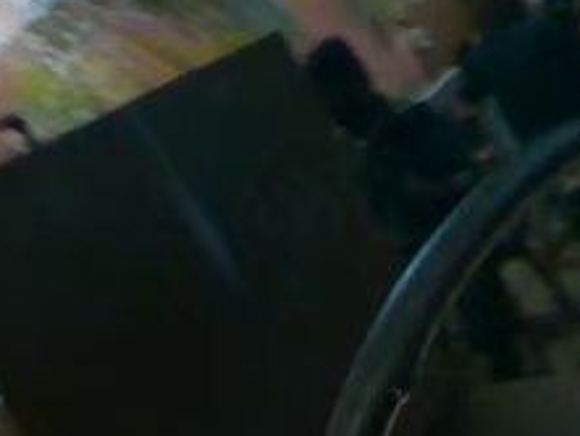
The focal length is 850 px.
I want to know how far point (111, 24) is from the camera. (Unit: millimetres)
692 mm
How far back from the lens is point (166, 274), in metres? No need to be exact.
0.78 m
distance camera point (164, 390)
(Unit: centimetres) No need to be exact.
85 cm
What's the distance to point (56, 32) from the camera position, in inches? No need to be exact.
29 in
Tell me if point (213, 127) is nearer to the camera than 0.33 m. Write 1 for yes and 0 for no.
0
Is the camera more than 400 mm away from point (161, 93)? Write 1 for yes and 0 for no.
1
